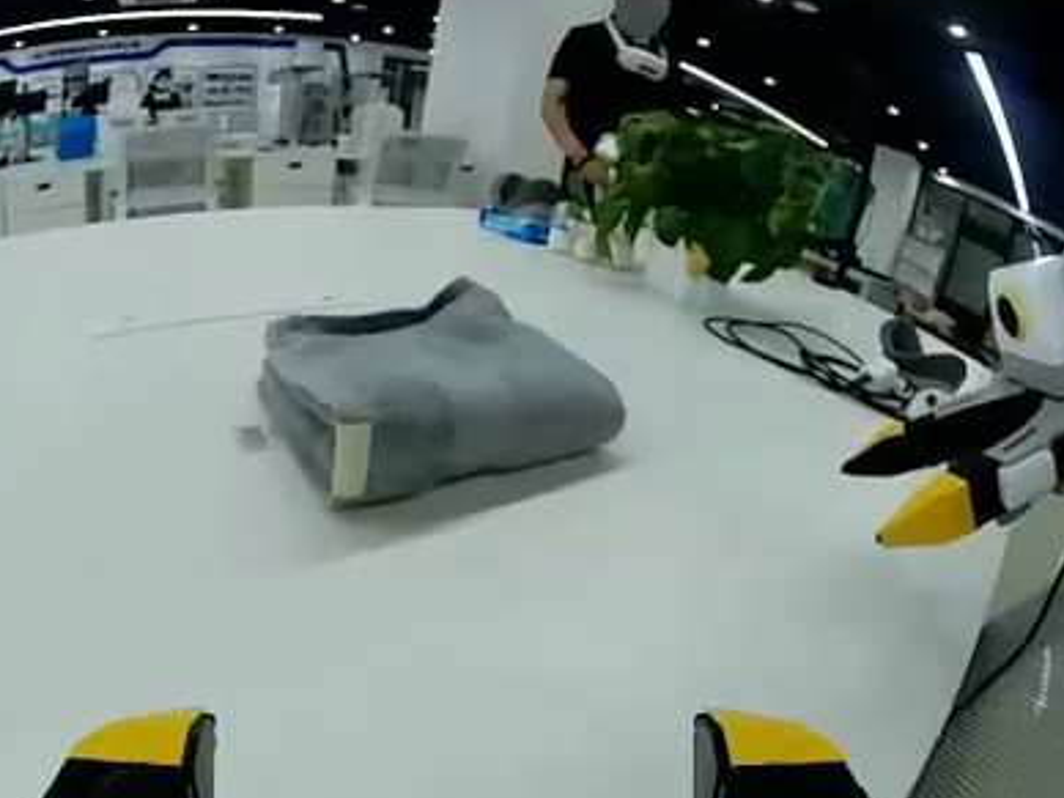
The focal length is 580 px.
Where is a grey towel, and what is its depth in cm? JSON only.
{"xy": [440, 396], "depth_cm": 28.6}
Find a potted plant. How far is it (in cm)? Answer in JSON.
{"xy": [719, 187], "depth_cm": 67.1}
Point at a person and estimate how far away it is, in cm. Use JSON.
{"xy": [610, 64], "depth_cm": 143.5}
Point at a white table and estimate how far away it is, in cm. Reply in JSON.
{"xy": [6, 558], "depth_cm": 20.5}
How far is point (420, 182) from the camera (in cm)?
273.4
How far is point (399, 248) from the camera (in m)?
0.790
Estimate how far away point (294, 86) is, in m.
2.896
